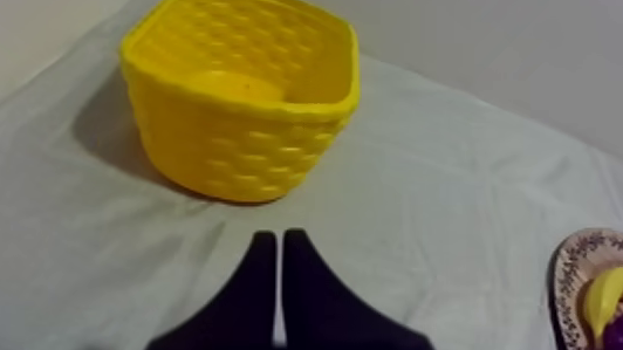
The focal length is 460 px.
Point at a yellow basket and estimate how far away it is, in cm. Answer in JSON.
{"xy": [239, 56], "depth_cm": 52.3}
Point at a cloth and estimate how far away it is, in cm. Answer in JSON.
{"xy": [50, 255], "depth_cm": 30.5}
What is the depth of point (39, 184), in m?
0.354
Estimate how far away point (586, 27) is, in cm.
55.6
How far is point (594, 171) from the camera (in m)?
0.592
